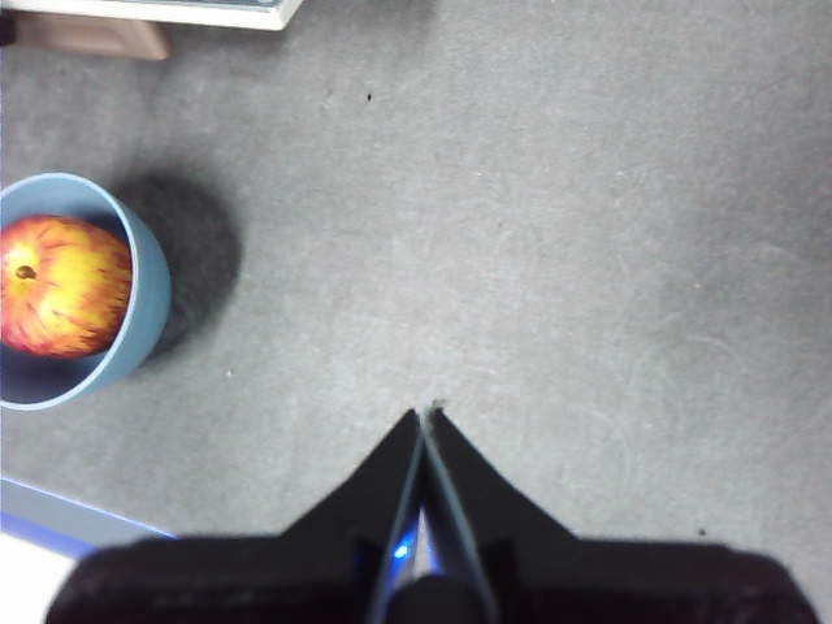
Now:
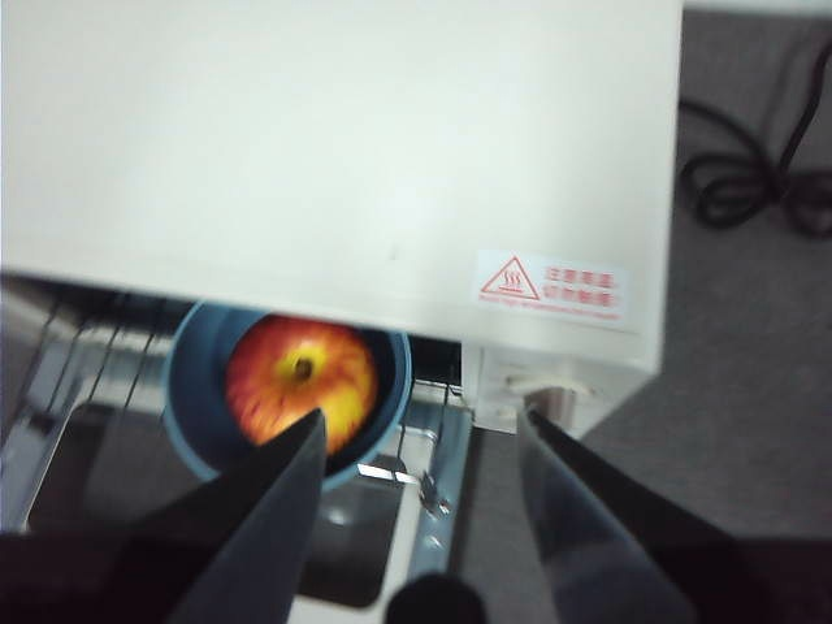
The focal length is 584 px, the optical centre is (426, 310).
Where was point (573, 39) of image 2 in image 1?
out of view
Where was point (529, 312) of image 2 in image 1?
out of view
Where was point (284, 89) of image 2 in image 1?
out of view
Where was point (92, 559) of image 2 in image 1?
on the gripper
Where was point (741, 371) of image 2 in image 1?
out of view
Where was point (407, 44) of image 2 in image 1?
out of view
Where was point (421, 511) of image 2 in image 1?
out of view
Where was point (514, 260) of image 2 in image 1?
out of view
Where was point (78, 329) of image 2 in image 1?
out of view
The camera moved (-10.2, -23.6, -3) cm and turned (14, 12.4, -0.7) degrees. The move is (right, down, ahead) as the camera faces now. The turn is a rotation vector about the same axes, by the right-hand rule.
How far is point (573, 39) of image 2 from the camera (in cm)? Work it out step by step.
Match in image 1: out of view, so can't triangulate
Depth by eye ≈ 25.6 cm
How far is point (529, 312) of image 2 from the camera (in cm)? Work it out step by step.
Match in image 1: out of view, so can't triangulate
Depth by eye ≈ 21.2 cm
